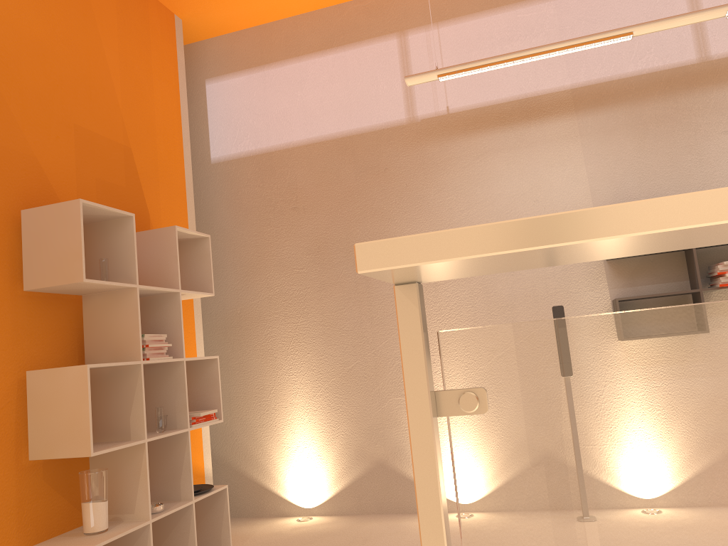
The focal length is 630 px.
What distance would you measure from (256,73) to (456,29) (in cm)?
163

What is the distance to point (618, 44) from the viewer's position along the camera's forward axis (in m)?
4.28

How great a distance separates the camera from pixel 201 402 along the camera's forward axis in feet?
13.2

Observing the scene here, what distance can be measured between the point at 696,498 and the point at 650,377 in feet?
0.43

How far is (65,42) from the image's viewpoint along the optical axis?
3626mm

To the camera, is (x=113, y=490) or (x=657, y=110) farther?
(x=657, y=110)

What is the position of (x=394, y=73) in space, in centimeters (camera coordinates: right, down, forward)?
(23, -150, 474)

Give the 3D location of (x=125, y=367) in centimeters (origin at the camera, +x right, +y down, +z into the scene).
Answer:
(-125, 50, 330)

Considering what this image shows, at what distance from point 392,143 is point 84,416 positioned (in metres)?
2.85

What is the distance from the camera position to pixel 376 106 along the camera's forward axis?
4751 mm

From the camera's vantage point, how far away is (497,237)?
57 cm

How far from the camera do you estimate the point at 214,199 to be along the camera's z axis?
16.7 feet

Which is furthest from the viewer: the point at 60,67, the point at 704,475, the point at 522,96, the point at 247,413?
the point at 247,413

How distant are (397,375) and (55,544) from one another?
2.38 meters

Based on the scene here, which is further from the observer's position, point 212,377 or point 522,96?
point 522,96

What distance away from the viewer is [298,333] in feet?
15.7

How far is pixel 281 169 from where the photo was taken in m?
4.94

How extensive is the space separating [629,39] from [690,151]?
89 cm

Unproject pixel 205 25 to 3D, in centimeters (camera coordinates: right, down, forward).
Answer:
(-127, -198, 504)

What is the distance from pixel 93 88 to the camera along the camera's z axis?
150 inches

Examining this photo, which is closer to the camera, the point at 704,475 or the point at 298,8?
the point at 704,475

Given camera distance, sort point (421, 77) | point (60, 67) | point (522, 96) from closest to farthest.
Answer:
1. point (60, 67)
2. point (421, 77)
3. point (522, 96)

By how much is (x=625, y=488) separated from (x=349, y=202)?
415cm
